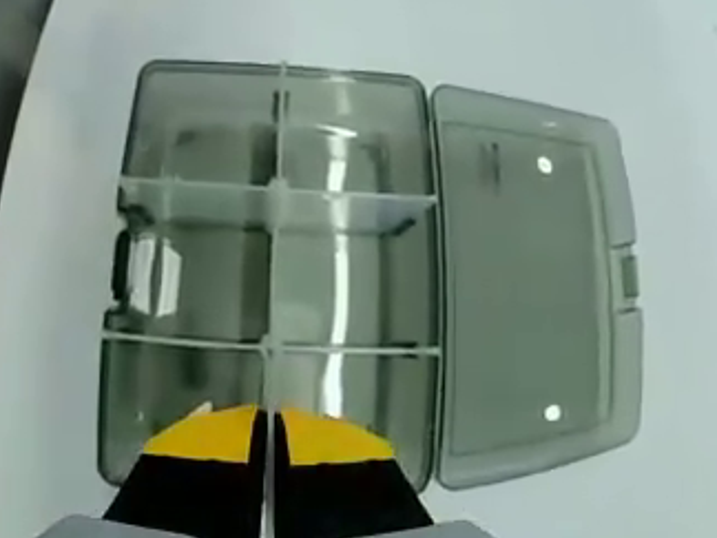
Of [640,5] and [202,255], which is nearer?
[202,255]

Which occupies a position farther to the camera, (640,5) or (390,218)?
(640,5)

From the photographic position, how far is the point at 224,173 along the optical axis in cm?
19.9

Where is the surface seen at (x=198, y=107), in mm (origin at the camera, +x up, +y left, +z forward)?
(71, 70, 189)

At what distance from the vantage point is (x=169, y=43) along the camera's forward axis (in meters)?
0.203

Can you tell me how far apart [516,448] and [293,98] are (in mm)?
173

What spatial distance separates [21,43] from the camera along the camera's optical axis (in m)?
0.193

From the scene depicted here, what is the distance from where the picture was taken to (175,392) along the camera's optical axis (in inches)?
7.08

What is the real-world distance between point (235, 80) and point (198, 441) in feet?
0.450

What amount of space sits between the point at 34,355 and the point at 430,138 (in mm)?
195

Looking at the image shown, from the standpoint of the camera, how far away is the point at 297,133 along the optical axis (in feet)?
0.679

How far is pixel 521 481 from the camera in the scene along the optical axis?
208 millimetres

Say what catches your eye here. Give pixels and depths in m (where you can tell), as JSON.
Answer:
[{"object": "thin clear divider", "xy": [277, 368]}, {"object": "box", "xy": [169, 257], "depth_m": 0.187}]

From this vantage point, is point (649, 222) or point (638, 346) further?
point (649, 222)

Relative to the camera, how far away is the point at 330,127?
0.679ft

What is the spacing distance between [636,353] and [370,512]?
0.184 metres

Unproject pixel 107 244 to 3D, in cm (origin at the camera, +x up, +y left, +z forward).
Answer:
(0.8, 10.9, 18.3)

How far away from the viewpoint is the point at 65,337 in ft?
0.568
